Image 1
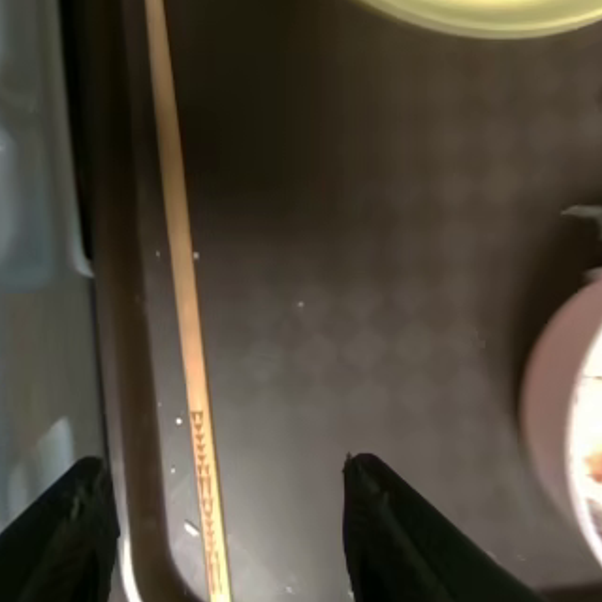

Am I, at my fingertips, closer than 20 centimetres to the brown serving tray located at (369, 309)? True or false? true
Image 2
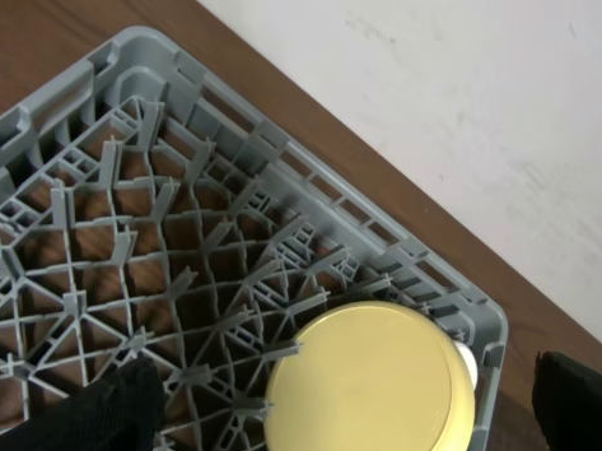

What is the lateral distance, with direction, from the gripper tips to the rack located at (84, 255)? left 22.8 centimetres
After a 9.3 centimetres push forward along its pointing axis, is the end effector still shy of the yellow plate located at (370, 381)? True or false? true
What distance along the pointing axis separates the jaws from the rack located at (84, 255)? 24.3 centimetres
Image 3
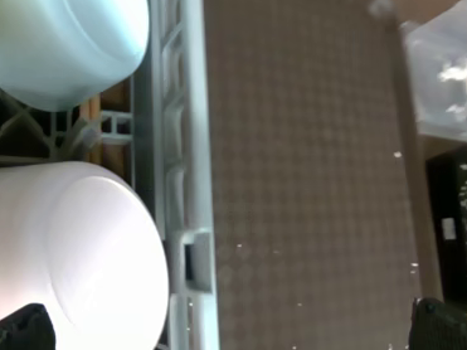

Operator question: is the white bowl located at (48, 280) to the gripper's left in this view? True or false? true
